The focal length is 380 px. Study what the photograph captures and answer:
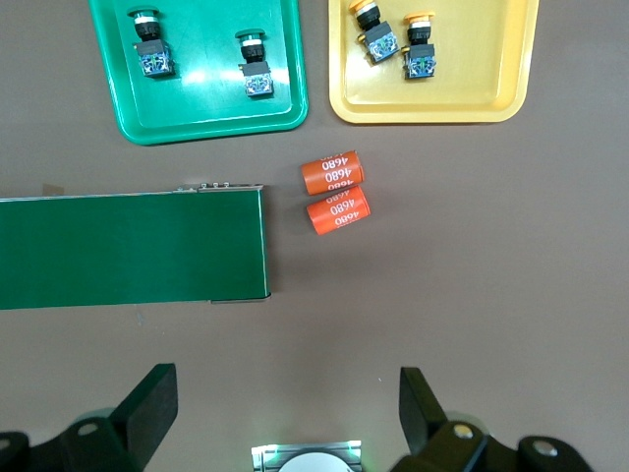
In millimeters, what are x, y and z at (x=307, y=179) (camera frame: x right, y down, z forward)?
(-13, -79, 516)

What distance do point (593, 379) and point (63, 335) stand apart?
2.982ft

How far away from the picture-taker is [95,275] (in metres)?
0.505

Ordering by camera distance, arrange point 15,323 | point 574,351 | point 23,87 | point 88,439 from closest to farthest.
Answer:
point 88,439 → point 23,87 → point 15,323 → point 574,351

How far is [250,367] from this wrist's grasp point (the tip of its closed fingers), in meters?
0.509

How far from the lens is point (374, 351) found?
63.8cm

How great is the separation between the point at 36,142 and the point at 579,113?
0.770m

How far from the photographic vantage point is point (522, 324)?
2.085 feet

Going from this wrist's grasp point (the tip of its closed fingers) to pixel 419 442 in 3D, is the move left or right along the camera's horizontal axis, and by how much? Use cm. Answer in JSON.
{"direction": "right", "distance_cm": 4.3}

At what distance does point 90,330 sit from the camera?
60.6cm

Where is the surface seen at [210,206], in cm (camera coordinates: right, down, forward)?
(-13.7, -4.1, 48.9)

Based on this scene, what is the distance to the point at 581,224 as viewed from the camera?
0.590m

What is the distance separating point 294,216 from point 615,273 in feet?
1.750

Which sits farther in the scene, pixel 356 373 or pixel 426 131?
pixel 356 373

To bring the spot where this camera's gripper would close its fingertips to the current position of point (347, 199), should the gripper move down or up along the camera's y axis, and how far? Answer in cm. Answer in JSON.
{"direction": "up", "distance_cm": 11.3}

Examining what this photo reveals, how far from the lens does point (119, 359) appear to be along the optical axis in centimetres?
62.2

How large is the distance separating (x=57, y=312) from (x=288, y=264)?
0.374 metres

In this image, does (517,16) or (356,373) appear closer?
(517,16)

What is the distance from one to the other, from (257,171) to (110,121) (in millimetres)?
211

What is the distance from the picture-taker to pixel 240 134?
20.98 inches

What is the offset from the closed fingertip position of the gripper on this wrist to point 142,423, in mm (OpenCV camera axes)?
(-45, 0, -43)

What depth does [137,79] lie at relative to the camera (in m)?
0.507

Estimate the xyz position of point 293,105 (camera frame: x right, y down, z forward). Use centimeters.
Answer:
(-3.2, -18.1, 52.1)

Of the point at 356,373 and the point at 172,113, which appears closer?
the point at 172,113

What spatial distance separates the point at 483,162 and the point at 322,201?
24.4 centimetres

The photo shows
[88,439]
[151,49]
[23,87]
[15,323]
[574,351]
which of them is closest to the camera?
[88,439]

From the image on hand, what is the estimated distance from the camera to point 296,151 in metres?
0.544
